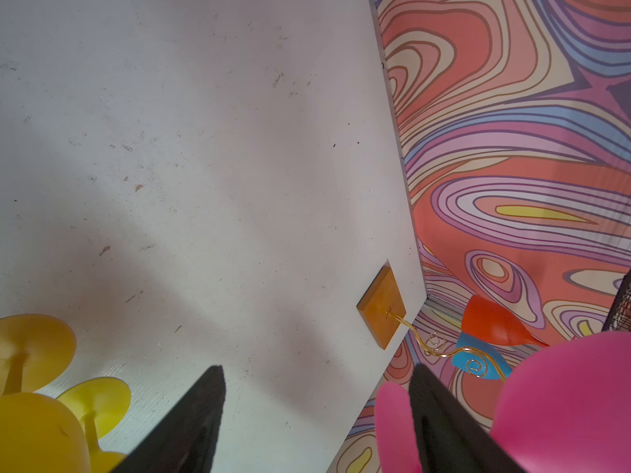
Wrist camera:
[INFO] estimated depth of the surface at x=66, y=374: 26 cm
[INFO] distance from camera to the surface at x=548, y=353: 16 cm
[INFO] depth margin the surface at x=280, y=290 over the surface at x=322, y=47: 7 cm
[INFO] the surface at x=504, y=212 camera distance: 55 cm
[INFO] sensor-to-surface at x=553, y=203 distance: 48 cm
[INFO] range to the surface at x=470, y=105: 45 cm
